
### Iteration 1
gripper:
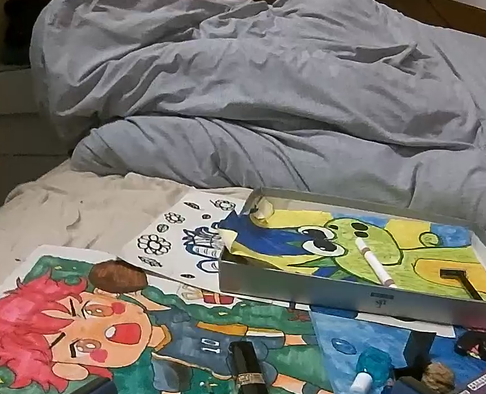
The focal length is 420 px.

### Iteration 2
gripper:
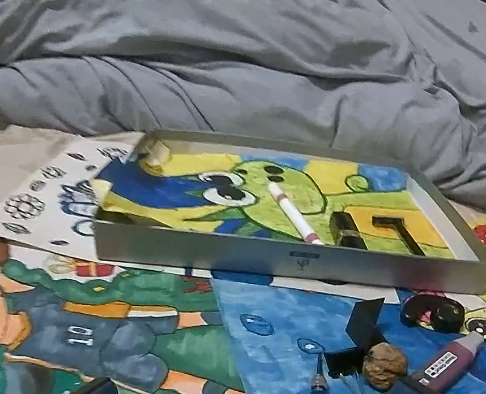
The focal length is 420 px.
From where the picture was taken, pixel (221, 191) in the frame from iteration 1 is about 708 mm away.
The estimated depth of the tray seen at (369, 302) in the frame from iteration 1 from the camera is 398 mm.
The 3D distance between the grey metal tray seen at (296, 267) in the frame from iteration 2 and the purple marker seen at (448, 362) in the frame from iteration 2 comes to 138 mm.
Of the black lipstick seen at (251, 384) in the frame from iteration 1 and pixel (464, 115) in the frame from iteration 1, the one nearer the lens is the black lipstick seen at (251, 384) in the frame from iteration 1.
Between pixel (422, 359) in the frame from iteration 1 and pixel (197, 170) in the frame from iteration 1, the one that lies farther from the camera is pixel (197, 170) in the frame from iteration 1.
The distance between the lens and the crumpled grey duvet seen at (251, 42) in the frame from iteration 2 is 564 mm.
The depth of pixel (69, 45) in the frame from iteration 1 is 795 mm.
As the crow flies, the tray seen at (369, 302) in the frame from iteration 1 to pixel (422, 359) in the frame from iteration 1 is 88 mm.
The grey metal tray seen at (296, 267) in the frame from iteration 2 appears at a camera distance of 327 mm.
